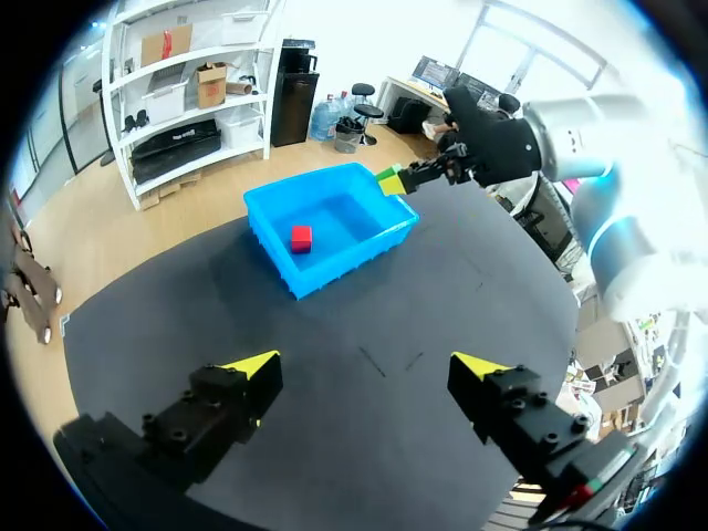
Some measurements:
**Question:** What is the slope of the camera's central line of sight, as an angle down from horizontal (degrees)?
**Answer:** 52°

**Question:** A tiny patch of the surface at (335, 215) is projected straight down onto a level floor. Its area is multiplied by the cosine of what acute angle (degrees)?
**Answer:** 2°

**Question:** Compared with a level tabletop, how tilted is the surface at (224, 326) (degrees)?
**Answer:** 0°

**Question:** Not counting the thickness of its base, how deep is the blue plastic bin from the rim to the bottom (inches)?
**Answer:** 2.7 in

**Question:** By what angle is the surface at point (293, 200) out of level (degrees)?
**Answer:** 85°

